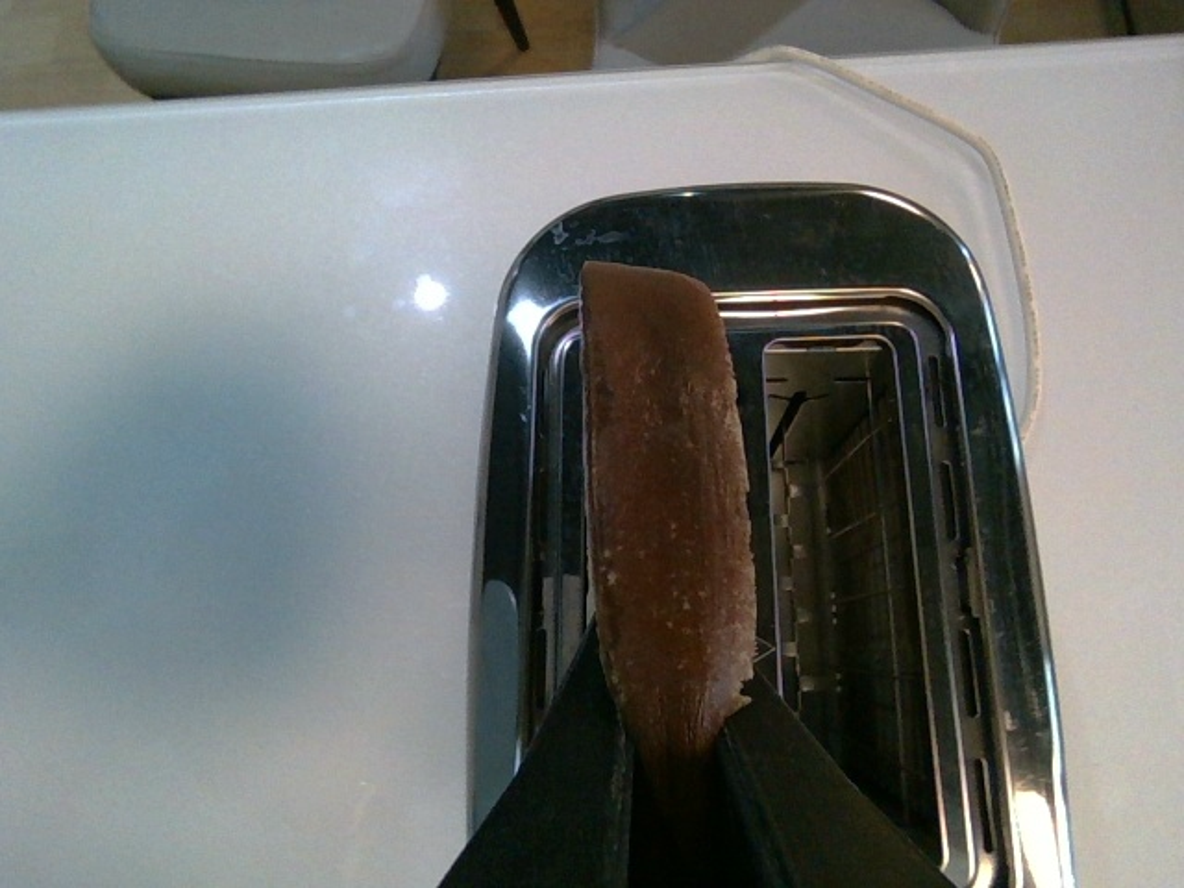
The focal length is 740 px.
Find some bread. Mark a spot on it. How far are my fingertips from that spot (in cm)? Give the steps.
Where the fingertips would meet: at (649, 617), depth ≈ 10.0 cm
Bread: at (663, 444), depth ≈ 8.2 cm
Forward = object depth − fingertip depth = 8.2 − 10.0 = -1.8 cm
Right of the fingertips ≈ 0.0 cm
Down from the fingertips ≈ -2.3 cm
Straight-line distance = √(forward² + right² + down²) = √((-1.8)² + 0.0² + (-2.3)²) = 2.9 cm
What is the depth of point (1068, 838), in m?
0.178
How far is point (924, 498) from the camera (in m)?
0.206
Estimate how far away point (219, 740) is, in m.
0.392
